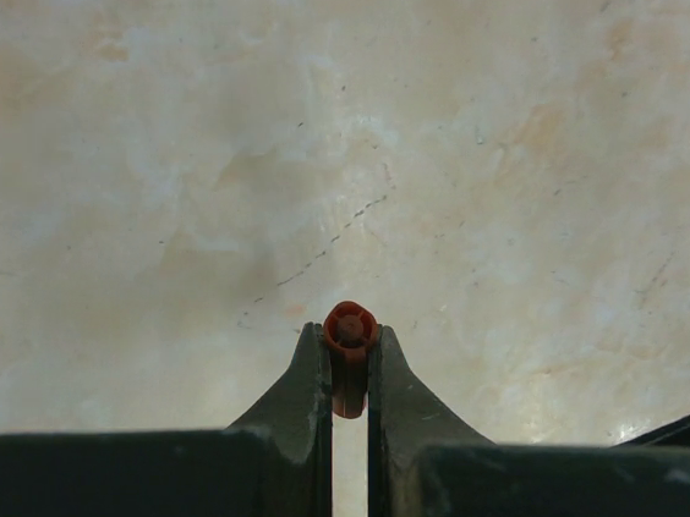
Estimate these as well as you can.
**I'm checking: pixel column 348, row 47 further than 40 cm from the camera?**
No.

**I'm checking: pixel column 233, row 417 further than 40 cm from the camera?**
No.

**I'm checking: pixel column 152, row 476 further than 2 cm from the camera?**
Yes.

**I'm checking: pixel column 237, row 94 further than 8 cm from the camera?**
Yes.

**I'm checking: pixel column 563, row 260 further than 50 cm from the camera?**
No.

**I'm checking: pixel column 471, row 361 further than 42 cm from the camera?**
No.

